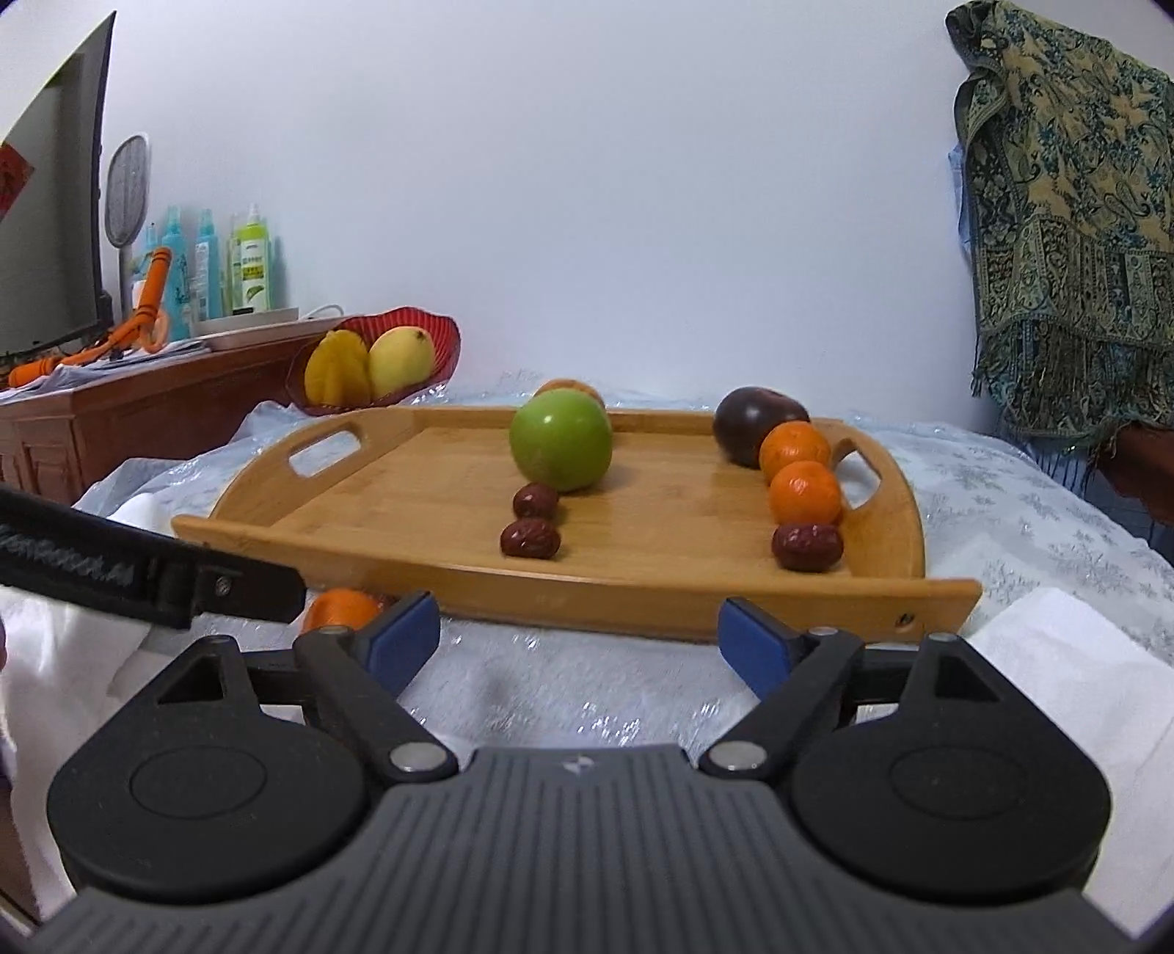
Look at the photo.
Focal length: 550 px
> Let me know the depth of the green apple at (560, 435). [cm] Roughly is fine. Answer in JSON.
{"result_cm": 29}
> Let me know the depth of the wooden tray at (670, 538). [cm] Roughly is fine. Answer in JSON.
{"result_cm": 25}
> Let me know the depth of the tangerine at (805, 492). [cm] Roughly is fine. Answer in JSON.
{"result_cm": 24}
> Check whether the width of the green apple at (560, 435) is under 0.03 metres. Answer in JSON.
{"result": false}
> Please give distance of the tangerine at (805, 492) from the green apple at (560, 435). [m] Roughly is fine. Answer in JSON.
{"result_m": 0.13}
